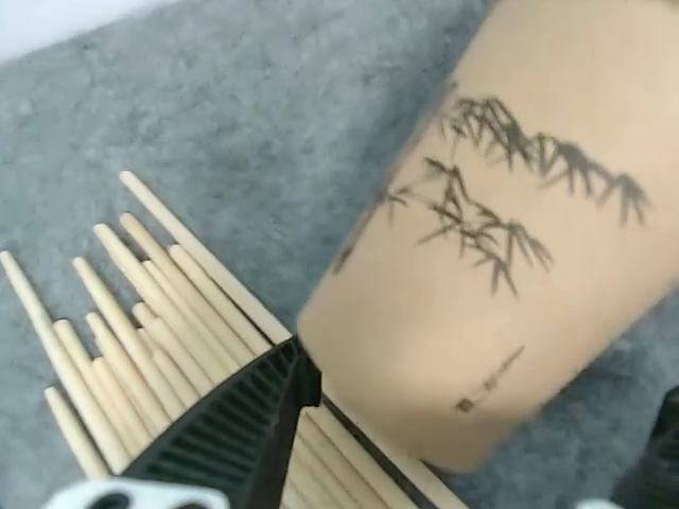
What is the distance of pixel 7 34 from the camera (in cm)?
24.4

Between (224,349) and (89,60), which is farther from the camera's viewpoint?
(89,60)

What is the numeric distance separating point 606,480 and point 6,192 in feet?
0.89

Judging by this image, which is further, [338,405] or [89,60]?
[89,60]

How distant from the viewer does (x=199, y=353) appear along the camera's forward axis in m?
0.16

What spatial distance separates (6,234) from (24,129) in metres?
0.06

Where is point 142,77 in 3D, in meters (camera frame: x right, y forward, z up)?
(-0.097, 0.224, 0.083)

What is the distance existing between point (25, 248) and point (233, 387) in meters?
0.17

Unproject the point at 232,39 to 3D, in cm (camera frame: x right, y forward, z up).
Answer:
(-5.2, 21.2, 9.5)

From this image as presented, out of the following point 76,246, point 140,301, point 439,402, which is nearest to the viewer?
point 439,402

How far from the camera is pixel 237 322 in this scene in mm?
163

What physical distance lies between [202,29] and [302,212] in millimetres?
112

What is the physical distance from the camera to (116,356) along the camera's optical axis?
174 millimetres

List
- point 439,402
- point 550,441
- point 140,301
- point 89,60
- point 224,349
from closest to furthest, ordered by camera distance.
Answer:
point 439,402 → point 550,441 → point 224,349 → point 140,301 → point 89,60

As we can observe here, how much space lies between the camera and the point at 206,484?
2.99 inches

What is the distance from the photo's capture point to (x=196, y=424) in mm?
86

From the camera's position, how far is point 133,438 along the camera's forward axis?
0.16 meters

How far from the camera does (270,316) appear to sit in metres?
0.16

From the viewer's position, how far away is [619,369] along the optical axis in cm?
12.5

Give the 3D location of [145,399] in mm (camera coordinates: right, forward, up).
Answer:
(-70, 164, -49)

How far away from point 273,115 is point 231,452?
14.1 cm

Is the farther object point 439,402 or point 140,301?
point 140,301

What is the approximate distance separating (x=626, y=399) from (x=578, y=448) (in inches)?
0.69
